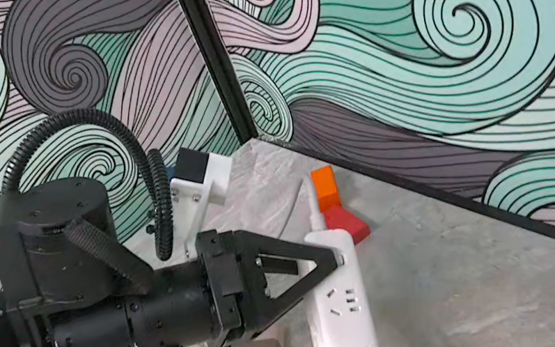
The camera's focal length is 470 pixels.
The front-to-back separation from the spot at pixel (246, 265) back to the spot at pixel (80, 134) is 15.3 in.
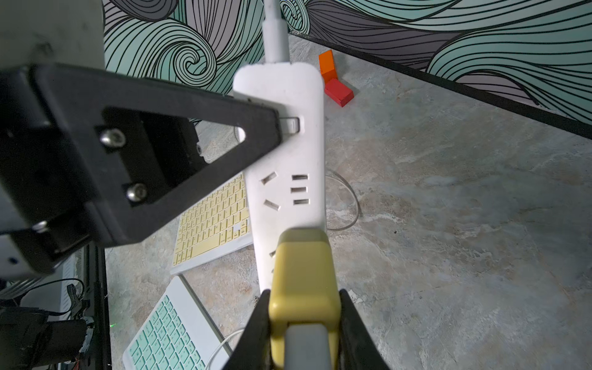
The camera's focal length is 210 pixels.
The front-to-back separation from the yellow plug near (302, 273) back to the spot at pixel (449, 170) is 7.0 in.
